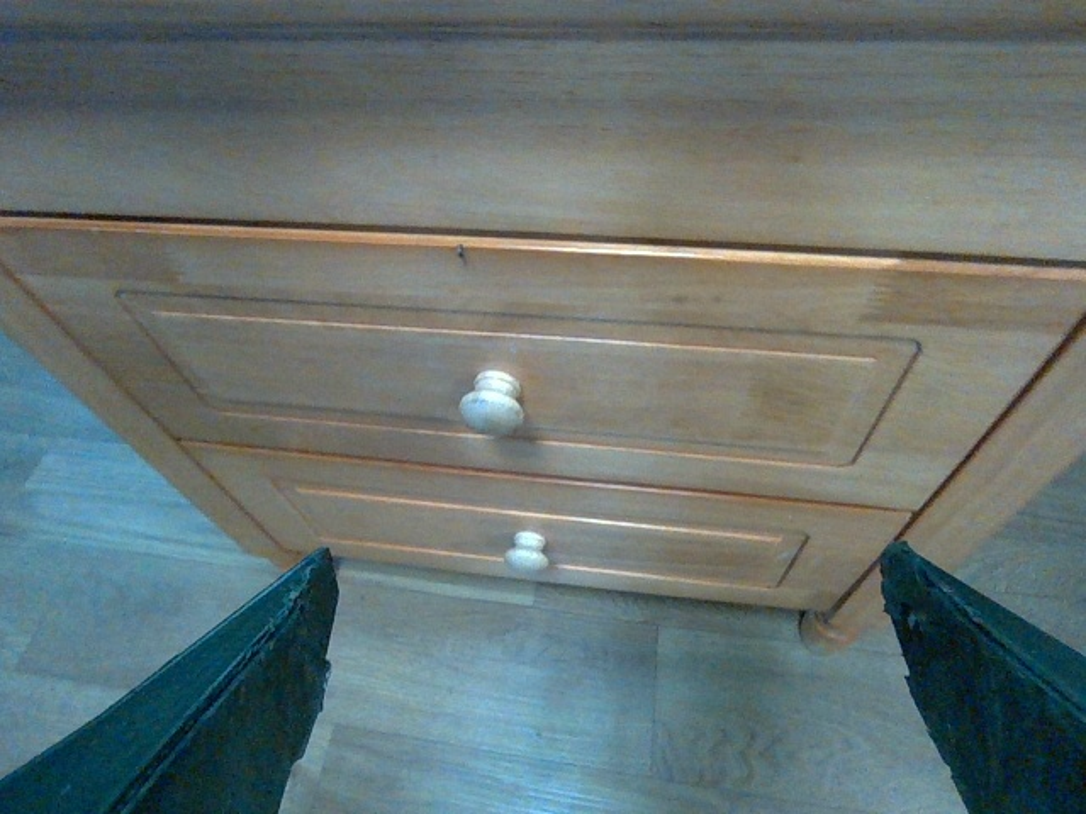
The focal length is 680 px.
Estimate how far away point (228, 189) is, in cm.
20.4
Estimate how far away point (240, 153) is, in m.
0.19
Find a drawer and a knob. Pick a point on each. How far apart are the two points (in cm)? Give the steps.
Drawer: at (628, 538), depth ≈ 37.4 cm
Knob: at (492, 411), depth ≈ 25.4 cm
Offset in the image plane ≈ 9.6 cm
Depth offset = 37.4 - 25.4 = 12.0 cm
Straight-line distance = sqrt(offset in the image plane^2 + depth offset^2) = sqrt(9.6^2 + 12.0^2) = 15.4 cm
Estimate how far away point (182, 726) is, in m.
0.06
